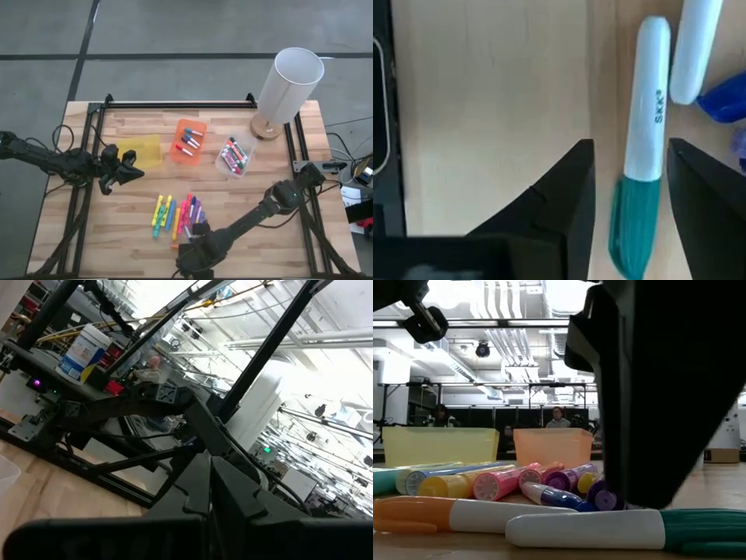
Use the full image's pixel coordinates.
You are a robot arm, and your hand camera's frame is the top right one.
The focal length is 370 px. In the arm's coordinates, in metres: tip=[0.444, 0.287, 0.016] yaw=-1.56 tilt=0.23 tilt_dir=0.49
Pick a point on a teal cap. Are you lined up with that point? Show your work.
Teal cap: pixel (635, 223)
Going straight down, the gripper lands at: (639, 154)
Gap right in the picture ≈ -0.001 m
Gap up in the picture ≈ -0.023 m
Picture right, in the arm's axes = (cos(yaw), sin(yaw)) = (cos(-1.56), sin(-1.56)) = (0.011, -1.000)
Picture up, in the arm's axes = (-sin(yaw), cos(yaw)) = (1.000, 0.011)
Move = gap right × picture right + gap up × picture up = -0.001 × (0.011, -1.000) + (-0.023) × (1.000, 0.011) = (-0.023, 0.001) m
New position = tip + move = (0.444, 0.287) + (-0.023, 0.001) = (0.421, 0.288) m
Length of the move = √((-0.023)² + 0.001²) = 0.023 m
Lined up (within 0.02 m)? 0.023 ≥ 0.02, so no
